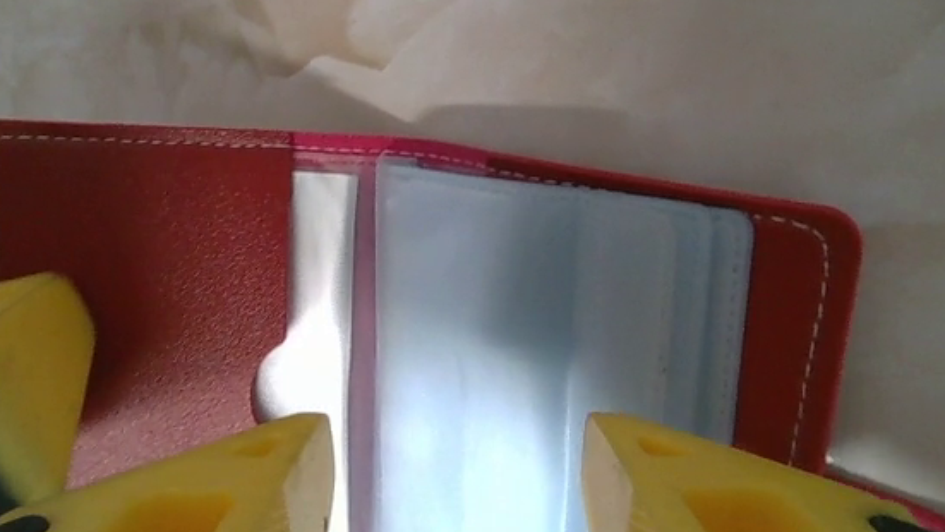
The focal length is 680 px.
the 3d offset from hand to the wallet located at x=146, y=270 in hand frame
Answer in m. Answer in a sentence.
It's 0.058 metres to the left, 0.004 metres up and 0.038 metres forward.
